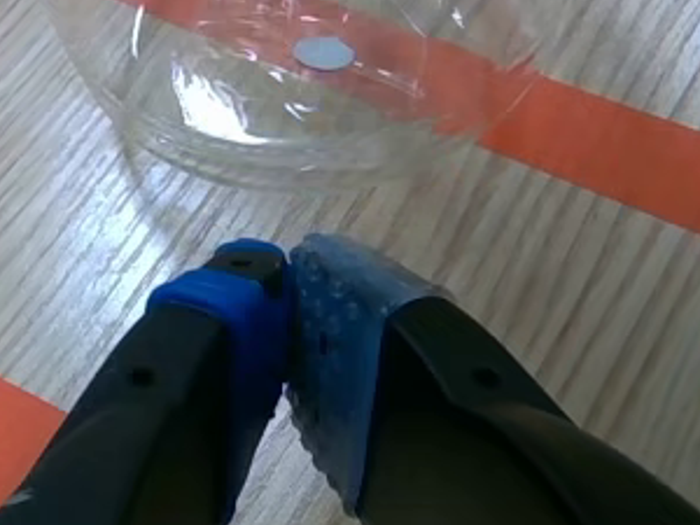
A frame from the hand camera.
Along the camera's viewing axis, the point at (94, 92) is 7.3 in out.
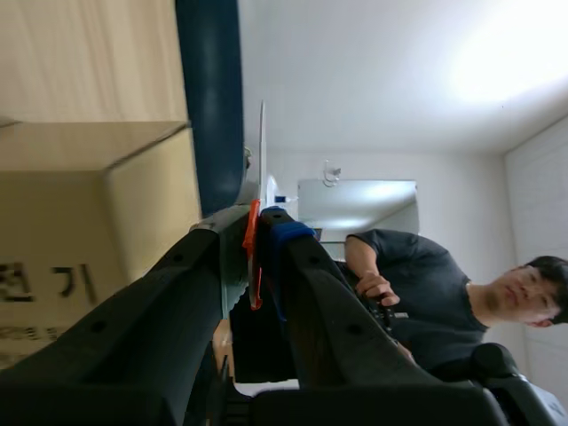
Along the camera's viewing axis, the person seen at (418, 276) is 40.7 in out.
